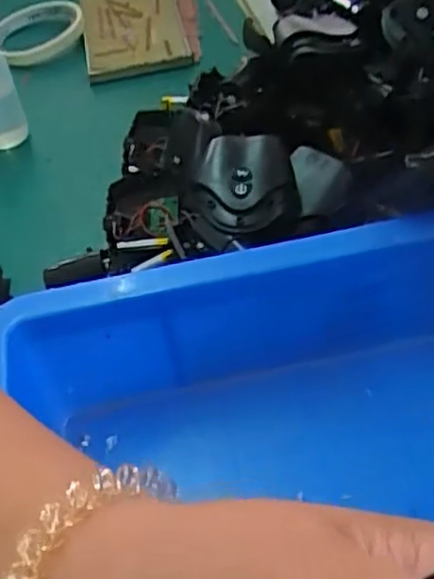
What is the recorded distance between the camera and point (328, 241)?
1.022 feet

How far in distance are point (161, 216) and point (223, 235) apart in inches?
2.31

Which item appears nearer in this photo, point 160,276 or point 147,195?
point 160,276

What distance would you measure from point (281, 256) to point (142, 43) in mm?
378

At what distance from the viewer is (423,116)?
0.367m

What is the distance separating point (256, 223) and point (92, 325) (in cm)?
10.0

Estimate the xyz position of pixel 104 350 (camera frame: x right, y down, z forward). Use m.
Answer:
(-0.056, 0.030, 0.320)

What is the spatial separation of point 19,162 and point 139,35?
0.606 ft

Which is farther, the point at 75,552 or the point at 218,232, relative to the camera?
the point at 218,232

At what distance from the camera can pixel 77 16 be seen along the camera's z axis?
2.136 feet

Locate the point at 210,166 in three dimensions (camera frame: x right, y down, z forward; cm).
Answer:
(-0.4, -6.5, 36.0)

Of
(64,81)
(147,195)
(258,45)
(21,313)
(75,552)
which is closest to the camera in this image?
(75,552)

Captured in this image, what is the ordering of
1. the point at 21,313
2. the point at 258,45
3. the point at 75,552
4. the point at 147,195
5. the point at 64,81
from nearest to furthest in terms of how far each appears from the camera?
the point at 75,552 → the point at 21,313 → the point at 147,195 → the point at 258,45 → the point at 64,81

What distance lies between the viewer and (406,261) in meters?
0.319

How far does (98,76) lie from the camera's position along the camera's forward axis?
59.6 cm

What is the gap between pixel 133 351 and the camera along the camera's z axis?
1.063 feet

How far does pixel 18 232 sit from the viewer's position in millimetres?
449

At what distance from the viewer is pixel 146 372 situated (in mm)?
332

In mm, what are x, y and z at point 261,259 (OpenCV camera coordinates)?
(21, -13, 308)

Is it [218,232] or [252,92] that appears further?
[252,92]

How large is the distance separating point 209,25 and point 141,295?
399 millimetres

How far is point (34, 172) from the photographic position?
508 millimetres

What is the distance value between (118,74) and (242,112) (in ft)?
0.722
